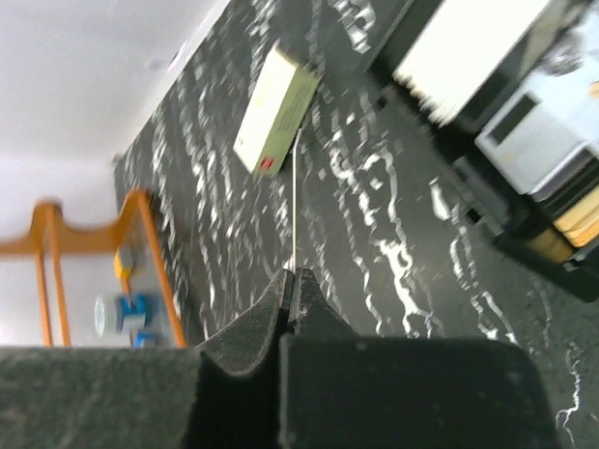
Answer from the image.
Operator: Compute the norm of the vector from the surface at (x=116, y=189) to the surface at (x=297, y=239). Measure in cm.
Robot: 65.7 centimeters
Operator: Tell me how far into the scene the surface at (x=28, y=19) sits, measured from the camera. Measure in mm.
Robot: 555 millimeters
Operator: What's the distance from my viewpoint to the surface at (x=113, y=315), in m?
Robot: 0.688 meters
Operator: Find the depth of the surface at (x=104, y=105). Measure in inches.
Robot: 30.0 inches
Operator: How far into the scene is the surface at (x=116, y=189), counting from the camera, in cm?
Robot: 94.2 centimeters
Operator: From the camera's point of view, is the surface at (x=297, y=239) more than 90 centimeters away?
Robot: no
